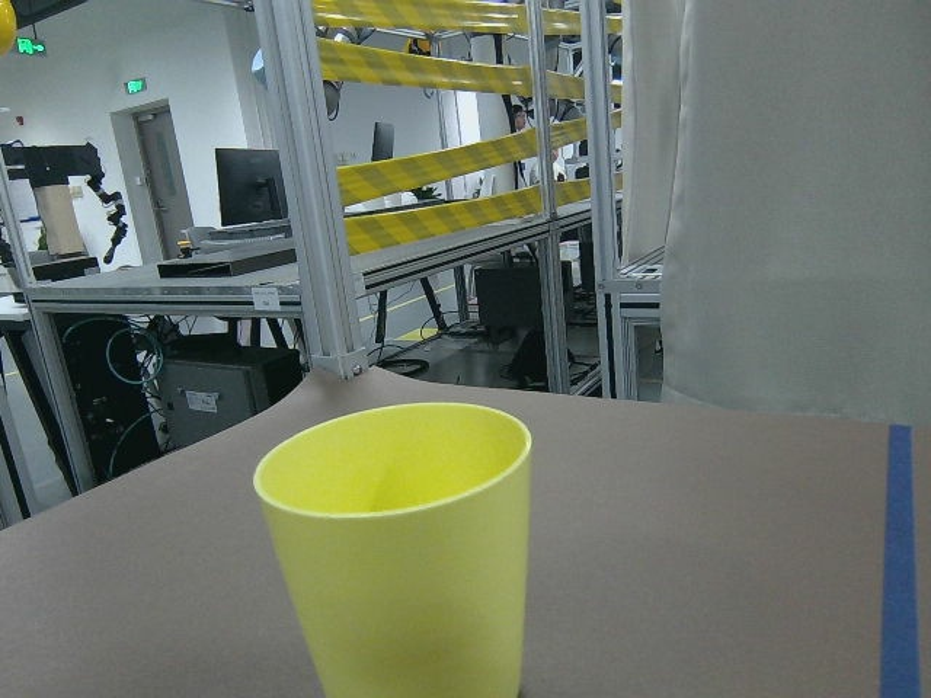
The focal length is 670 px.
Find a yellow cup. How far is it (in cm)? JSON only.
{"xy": [400, 553], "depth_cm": 17.1}
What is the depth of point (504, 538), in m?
0.186
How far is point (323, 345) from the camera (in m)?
0.543
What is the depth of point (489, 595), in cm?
18.6
